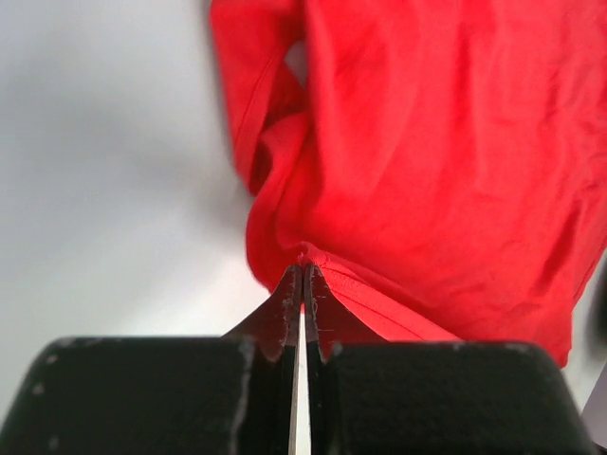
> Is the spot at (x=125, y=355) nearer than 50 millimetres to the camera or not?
Yes
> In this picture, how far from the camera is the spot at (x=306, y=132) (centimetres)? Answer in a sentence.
The spot at (x=306, y=132) sits 20.4 centimetres from the camera.
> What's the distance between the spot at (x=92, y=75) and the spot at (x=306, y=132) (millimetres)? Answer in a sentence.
The direct distance between the spot at (x=92, y=75) and the spot at (x=306, y=132) works out to 104 millimetres.
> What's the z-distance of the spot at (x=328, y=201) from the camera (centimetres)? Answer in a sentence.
The distance between the lens and the spot at (x=328, y=201) is 21.8 centimetres.
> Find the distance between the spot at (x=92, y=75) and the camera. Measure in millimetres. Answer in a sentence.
The distance from the camera to the spot at (x=92, y=75) is 154 millimetres.
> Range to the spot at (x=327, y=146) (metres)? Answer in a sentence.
Along the camera's viewing axis, the spot at (x=327, y=146) is 0.206 metres out.
